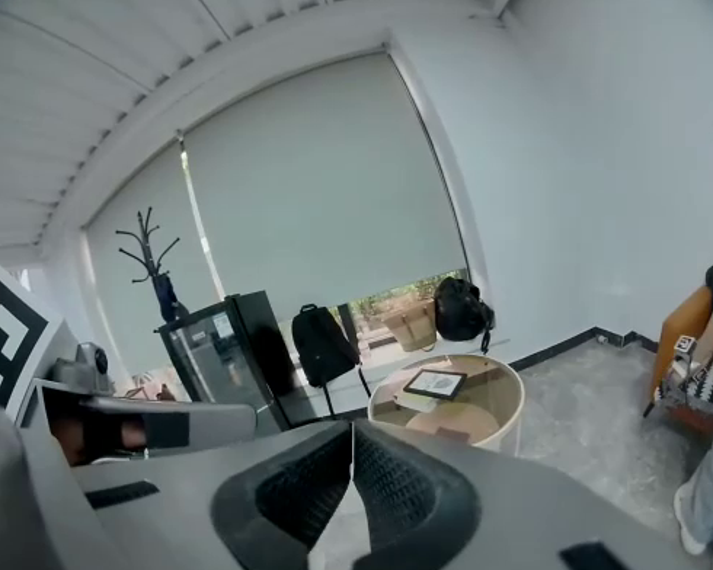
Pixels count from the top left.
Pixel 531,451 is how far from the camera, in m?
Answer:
Roughly 0.700 m.
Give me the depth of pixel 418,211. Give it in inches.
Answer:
The depth is 57.6 in.
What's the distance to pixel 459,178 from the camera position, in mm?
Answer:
Somewhere near 1271 mm.
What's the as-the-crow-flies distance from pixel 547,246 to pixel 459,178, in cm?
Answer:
Close to 74.5 cm.
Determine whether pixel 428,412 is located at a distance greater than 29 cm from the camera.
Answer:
yep
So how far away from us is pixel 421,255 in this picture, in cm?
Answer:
Around 148.1 cm.
